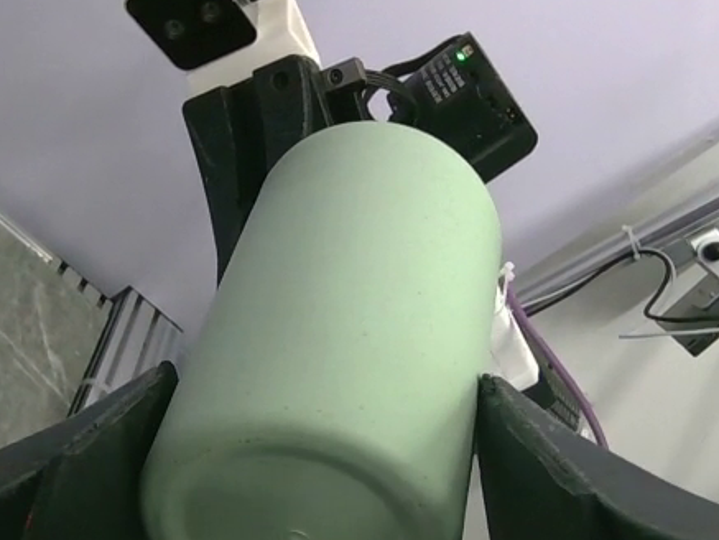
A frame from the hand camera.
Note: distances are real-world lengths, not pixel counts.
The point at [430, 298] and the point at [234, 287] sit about 4 centimeters from each other.
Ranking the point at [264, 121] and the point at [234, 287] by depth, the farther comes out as the point at [264, 121].
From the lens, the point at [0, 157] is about 70 centimeters away.
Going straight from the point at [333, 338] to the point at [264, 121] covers 15 centimeters.
